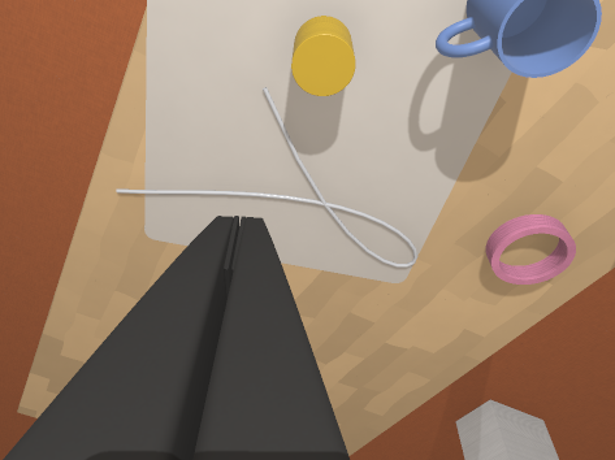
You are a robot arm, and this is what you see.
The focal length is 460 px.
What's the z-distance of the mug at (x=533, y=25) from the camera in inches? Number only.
16.1
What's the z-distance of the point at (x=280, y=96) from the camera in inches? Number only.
18.3
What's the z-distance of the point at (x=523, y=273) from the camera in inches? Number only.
23.7
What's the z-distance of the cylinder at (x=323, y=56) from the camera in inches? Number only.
15.0
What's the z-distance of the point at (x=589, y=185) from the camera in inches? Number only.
20.9
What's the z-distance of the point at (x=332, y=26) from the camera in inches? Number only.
15.3
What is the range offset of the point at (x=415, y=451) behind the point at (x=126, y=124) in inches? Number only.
77.1
